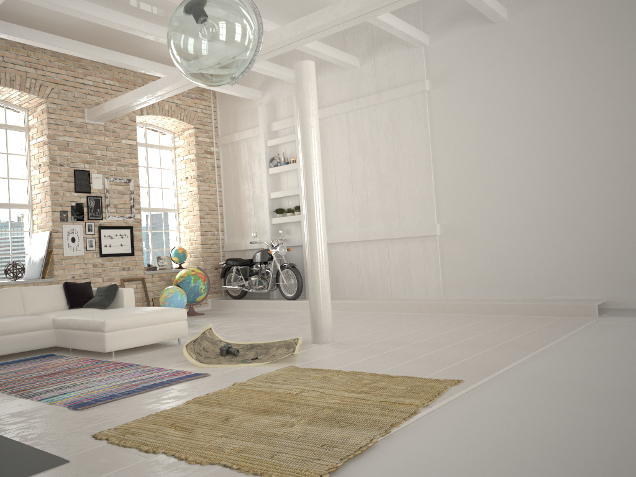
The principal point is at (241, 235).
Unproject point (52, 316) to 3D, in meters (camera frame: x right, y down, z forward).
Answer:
(-2.27, 0.97, 6.66)

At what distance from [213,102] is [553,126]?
6558mm

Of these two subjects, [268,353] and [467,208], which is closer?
[268,353]

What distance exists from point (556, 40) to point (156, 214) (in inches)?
292

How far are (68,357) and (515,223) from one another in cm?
617

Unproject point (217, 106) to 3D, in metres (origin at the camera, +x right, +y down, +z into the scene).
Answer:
(-0.51, -2.74, 11.77)

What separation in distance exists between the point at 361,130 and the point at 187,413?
6.98m

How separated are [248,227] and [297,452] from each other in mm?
8619

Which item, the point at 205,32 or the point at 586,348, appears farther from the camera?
the point at 586,348

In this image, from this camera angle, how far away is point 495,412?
3.26 m

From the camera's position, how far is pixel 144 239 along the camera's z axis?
36.1 ft

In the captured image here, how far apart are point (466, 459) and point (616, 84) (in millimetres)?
6391

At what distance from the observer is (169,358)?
5.64 meters

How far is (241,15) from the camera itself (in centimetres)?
284

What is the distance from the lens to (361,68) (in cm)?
939

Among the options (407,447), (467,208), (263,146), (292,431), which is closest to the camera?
(407,447)

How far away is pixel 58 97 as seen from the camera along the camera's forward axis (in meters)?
9.12

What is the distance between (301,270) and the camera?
33.9 ft

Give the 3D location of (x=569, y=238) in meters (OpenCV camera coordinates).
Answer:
(4.32, 0.03, 7.30)

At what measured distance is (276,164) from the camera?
10.6 meters

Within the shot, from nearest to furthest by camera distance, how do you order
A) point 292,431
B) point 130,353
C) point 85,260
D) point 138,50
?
point 292,431 → point 130,353 → point 85,260 → point 138,50

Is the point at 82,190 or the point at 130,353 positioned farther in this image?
the point at 82,190

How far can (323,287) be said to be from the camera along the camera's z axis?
599 cm
